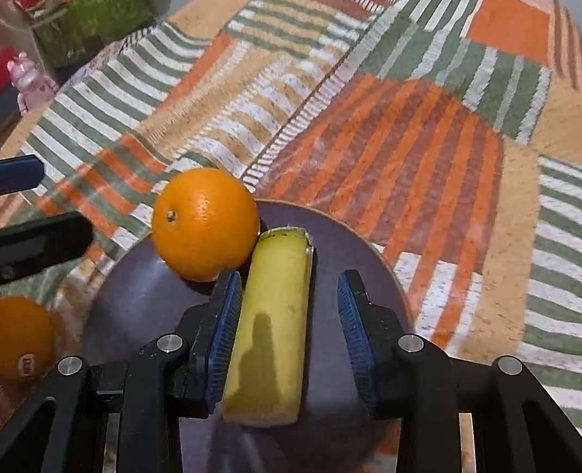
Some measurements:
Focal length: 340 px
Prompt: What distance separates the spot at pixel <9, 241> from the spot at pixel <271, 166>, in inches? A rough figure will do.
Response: About 8in.

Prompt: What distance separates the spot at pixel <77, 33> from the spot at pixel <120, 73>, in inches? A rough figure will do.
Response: About 44in.

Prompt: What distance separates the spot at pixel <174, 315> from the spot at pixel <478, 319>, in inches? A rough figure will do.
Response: About 7in.

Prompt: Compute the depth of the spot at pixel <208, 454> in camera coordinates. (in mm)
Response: About 148mm.

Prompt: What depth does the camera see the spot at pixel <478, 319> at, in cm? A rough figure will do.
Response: About 17cm.

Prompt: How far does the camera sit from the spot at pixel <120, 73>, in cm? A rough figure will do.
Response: About 33cm.

